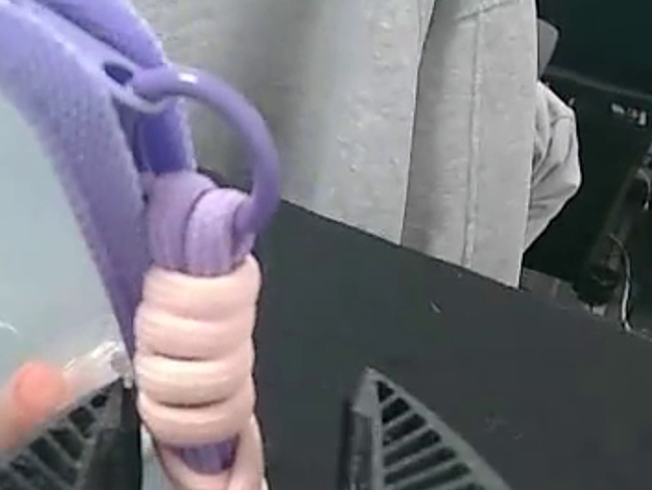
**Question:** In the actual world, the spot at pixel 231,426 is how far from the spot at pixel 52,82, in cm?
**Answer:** 5.5 centimetres

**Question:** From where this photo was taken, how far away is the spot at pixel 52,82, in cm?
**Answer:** 11.1 centimetres

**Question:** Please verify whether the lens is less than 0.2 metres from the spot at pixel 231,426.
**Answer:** yes

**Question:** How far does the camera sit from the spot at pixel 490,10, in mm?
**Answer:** 584 millimetres

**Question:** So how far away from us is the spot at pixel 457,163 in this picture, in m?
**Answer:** 0.643 metres

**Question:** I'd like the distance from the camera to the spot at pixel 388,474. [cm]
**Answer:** 10.7 centimetres

